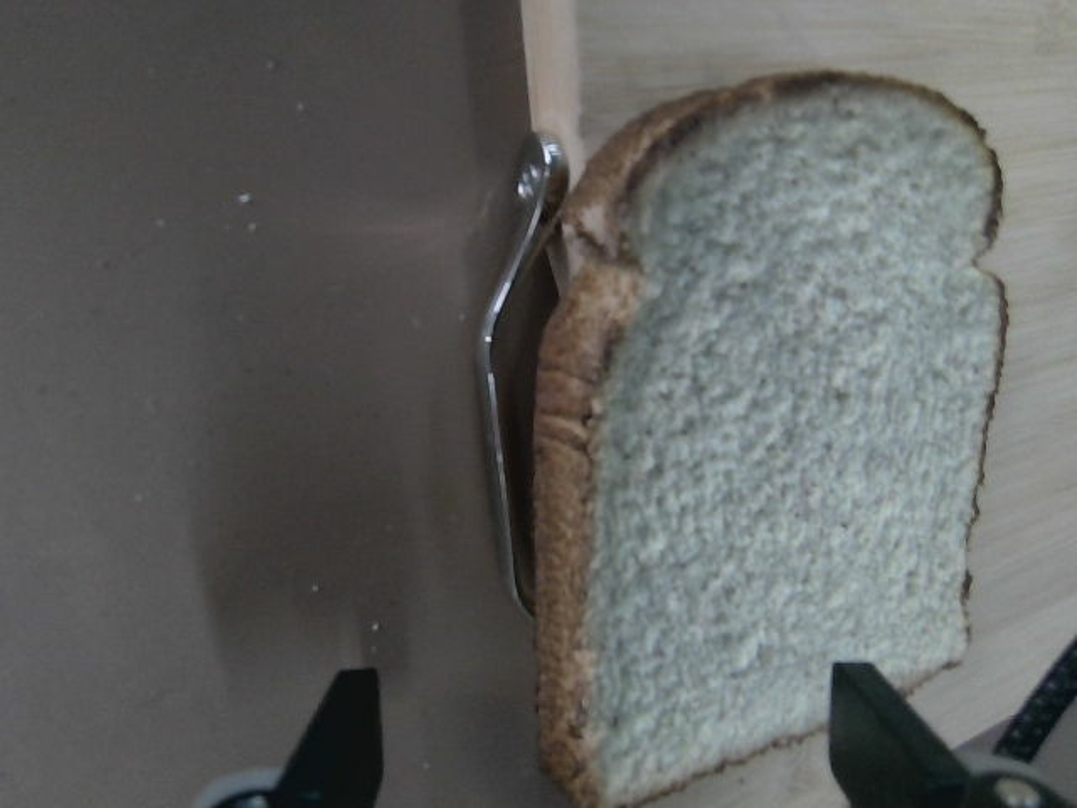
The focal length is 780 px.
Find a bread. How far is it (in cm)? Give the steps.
Pixel: (771, 352)
Edge pixels: (769, 78), (769, 744)
Size in pixels = 744 − 78 = 666 px
Physical size ≈ 13.0 cm
Distance = focal length × physical size / size in pixels = 780 × 13.0 / 666 = 15.2 cm
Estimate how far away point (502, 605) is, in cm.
16.3
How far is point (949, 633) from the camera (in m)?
0.18
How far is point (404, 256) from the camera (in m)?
0.14
